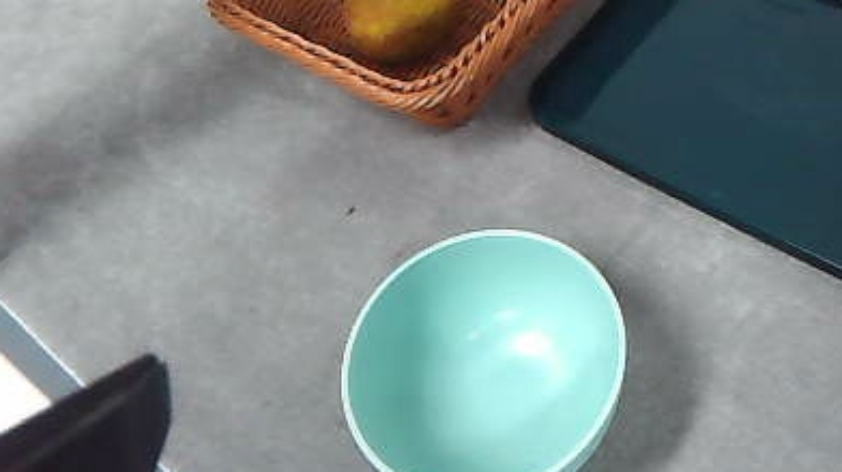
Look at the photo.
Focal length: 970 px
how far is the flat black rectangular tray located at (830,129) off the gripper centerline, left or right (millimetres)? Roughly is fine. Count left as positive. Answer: -154
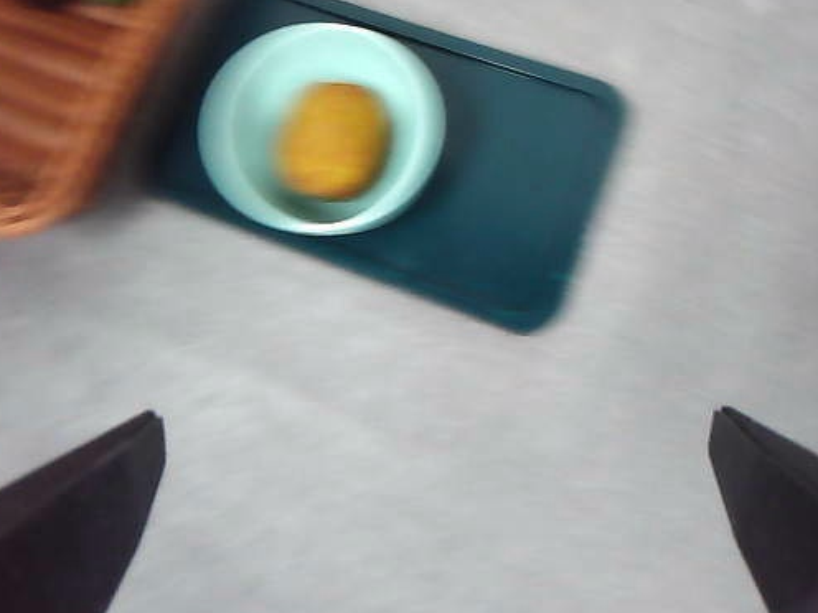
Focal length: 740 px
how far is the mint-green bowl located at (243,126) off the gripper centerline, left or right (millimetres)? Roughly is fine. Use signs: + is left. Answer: 107
